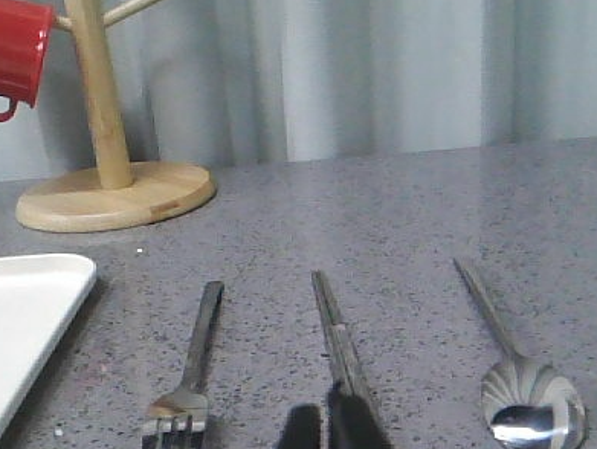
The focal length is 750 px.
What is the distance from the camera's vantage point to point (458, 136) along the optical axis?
2.208ft

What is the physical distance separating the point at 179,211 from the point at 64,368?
0.715 feet

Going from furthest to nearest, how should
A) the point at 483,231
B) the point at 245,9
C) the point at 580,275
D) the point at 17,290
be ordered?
the point at 245,9
the point at 483,231
the point at 17,290
the point at 580,275

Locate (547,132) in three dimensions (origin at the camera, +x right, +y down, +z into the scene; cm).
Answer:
(22.5, -8.3, 68.2)

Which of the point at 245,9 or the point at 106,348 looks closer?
the point at 106,348

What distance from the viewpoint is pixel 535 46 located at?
2.160ft

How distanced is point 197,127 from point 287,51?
0.340 ft

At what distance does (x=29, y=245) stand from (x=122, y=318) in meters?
0.155

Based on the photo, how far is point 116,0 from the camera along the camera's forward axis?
628 mm

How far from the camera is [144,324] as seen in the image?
0.389 m

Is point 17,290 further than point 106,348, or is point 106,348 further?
point 17,290

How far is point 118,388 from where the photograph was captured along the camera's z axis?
0.332 m

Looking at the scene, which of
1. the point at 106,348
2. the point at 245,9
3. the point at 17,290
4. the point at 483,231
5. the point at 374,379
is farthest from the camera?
the point at 245,9

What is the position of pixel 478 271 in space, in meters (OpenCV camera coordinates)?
(0.101, 0.026, 0.420)

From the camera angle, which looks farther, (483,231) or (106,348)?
(483,231)

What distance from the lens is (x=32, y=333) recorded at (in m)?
0.384

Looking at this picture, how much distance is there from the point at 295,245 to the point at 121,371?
167mm

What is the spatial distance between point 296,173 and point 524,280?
277 mm

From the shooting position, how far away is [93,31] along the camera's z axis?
0.548 m

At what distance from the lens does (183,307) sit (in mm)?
405

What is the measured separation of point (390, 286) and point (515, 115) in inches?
13.17

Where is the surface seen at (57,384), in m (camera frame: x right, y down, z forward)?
(-0.108, 0.072, 0.340)

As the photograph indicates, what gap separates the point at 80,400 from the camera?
0.324 meters
